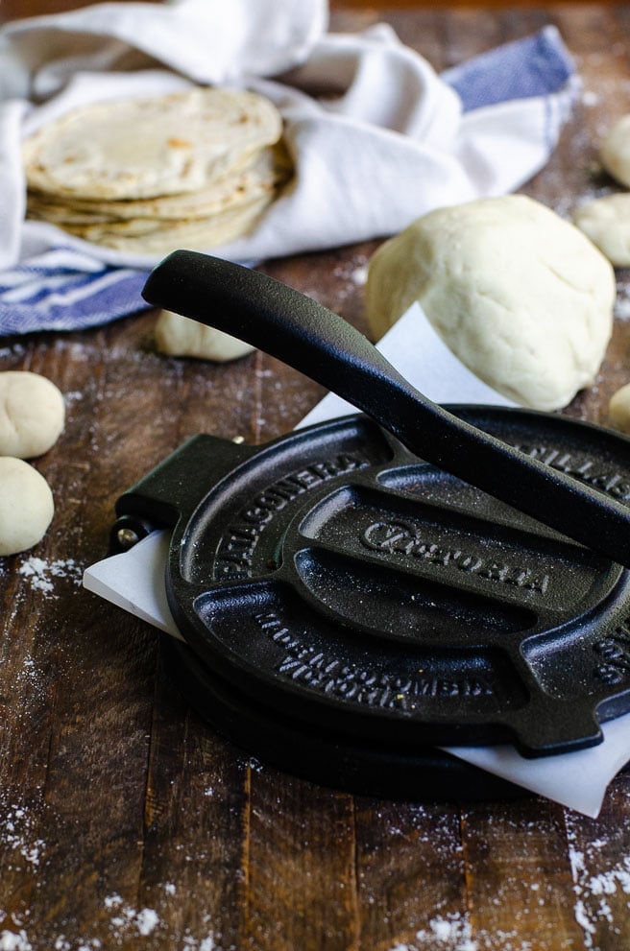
Input: How far is the cooked tortilla at (150, 145) located from pixel (144, 334), in metres?
Output: 0.133 m.
Input: Which is nearer to us in this shot, the ball of dough at (502, 295) or the cooked tortilla at (150, 145)?
Output: The ball of dough.
Input: Please compute the straight-line distance between the ball of dough at (502, 295) and pixel (293, 588). Answer in metres.
Output: 0.217 m.
Input: Of pixel (251, 196) and pixel (571, 25), which one is farther from the camera?
Output: Pixel (571, 25).
